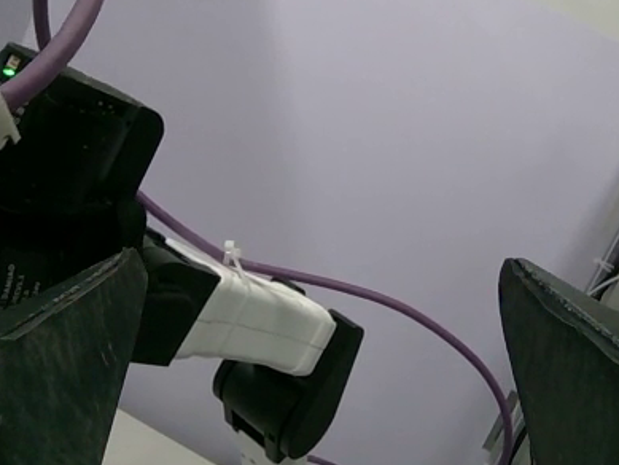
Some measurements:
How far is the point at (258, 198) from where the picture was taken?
1.020m
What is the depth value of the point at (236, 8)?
1.010m
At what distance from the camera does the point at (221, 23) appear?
1.014m
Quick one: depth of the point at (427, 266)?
0.989m
